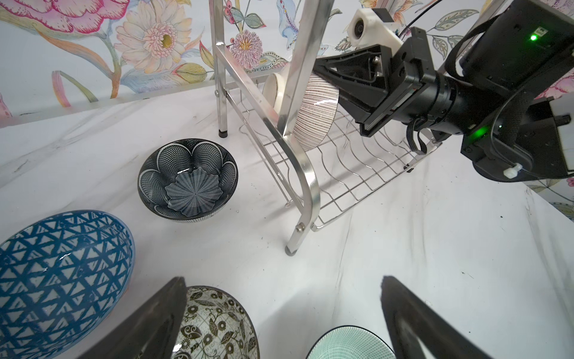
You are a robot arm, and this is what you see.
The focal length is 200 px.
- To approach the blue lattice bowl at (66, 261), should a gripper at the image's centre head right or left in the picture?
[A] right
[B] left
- B
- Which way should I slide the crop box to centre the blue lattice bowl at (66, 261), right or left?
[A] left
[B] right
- A
